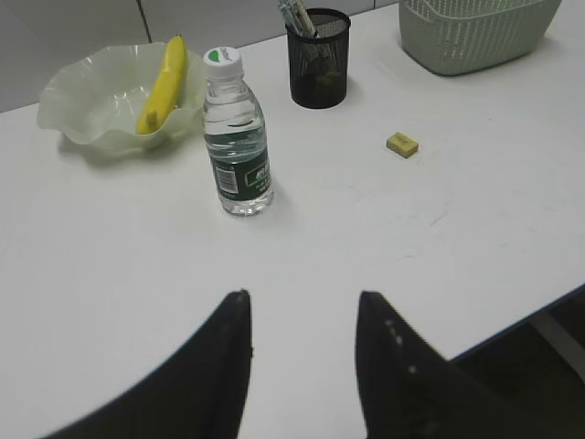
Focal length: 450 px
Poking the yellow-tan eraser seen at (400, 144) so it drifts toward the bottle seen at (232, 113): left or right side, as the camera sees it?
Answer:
Right.
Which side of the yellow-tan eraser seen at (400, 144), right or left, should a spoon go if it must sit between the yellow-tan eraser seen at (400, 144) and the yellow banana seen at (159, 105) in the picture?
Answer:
Left.
